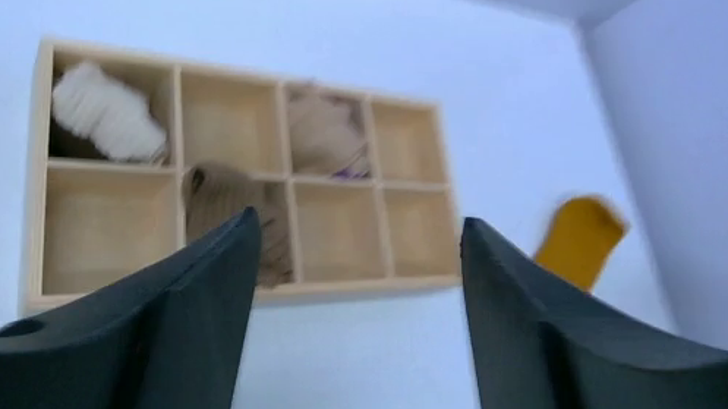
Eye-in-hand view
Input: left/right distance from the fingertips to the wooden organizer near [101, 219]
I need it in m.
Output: 0.178 m left.
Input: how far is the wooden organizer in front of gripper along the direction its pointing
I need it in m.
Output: Roughly 0.123 m.
